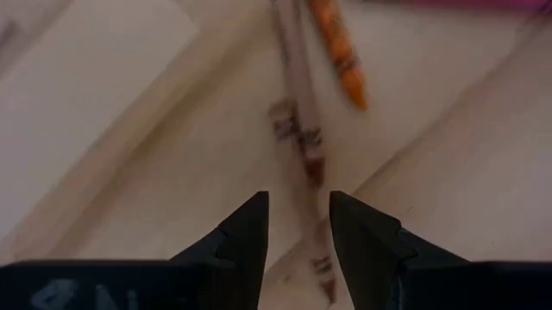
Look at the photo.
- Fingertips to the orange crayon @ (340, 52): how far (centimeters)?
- 6.2 centimetres.
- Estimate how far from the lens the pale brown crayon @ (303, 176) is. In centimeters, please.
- 12.2 centimetres.
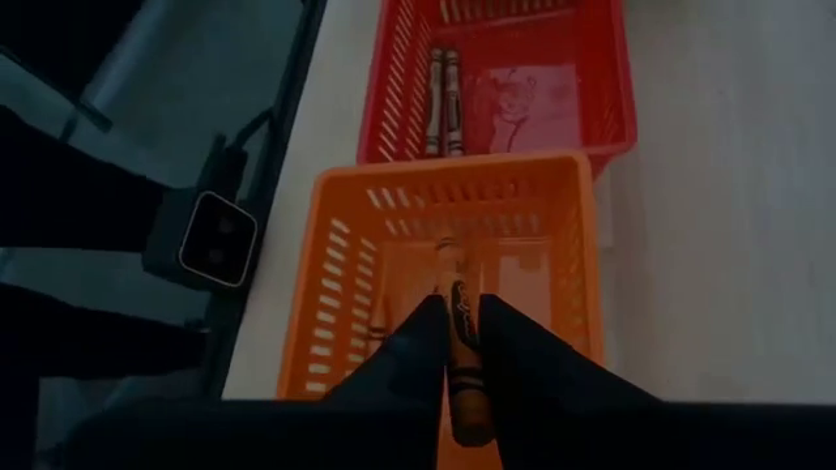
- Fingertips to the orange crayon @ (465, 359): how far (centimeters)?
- 2.5 centimetres.
